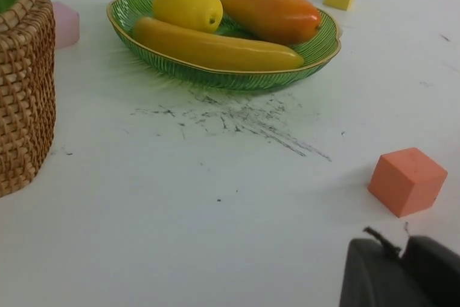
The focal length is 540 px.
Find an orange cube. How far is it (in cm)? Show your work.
Pixel: (406, 180)
Endpoints: (378, 160), (434, 202)
Size in pixels = √((434 − 378)² + (202 − 160)²) = 70 px
Actual size ≈ 5.3 cm
Distance from the camera = focal length × actual size / size in pixels = 540 × 5.3 / 70 = 40.9 cm
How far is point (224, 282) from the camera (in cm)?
34.9
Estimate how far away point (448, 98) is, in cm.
58.1
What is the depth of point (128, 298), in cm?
32.7
